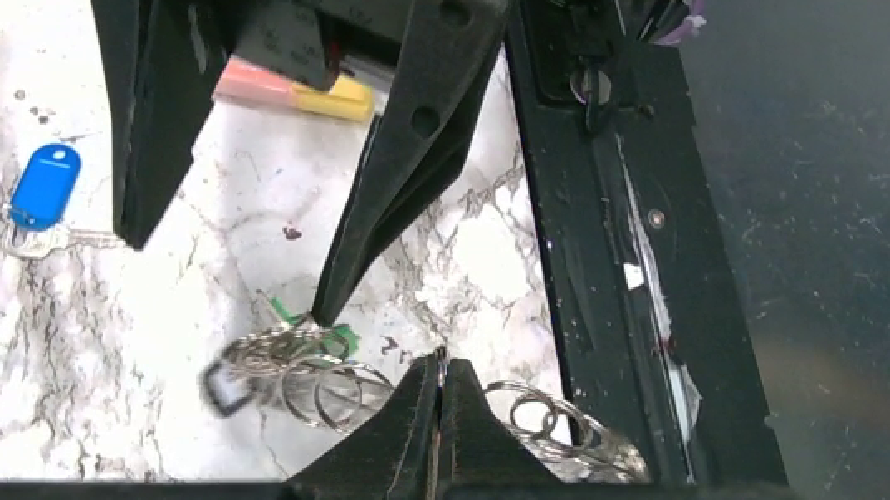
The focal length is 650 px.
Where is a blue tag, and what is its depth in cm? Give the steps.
Pixel: (42, 193)
Edge pixels: (23, 177), (69, 196)
Size in the image = √((69 - 23)² + (196 - 177)²) = 50 px
True size ≈ 2.3 cm
Depth = focal length × true size / size in the image = 650 × 2.3 / 50 = 29.9 cm
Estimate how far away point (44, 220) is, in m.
0.31
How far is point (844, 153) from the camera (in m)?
0.48
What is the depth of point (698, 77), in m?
0.46
